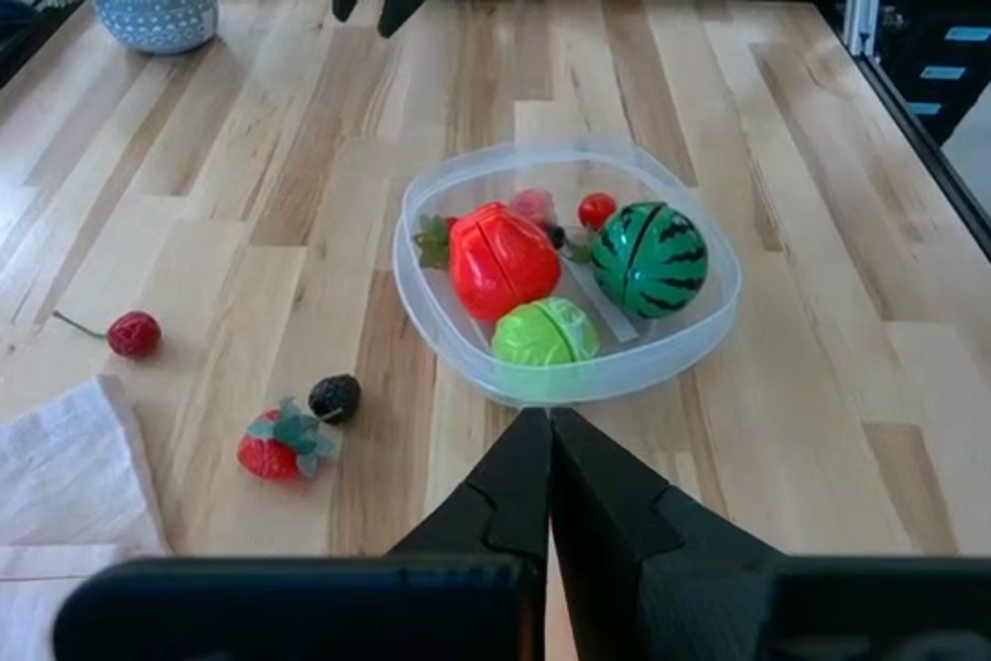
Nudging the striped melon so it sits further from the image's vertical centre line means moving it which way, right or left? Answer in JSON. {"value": "right"}
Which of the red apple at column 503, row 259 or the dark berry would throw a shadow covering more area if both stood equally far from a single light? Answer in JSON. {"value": "the red apple"}
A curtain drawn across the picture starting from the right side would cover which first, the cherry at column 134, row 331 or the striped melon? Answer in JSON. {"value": "the striped melon"}
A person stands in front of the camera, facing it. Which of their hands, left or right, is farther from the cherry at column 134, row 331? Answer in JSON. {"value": "left"}
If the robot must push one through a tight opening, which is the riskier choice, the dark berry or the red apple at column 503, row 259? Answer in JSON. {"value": "the red apple"}
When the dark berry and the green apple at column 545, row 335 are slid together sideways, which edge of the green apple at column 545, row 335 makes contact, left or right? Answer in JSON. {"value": "left"}
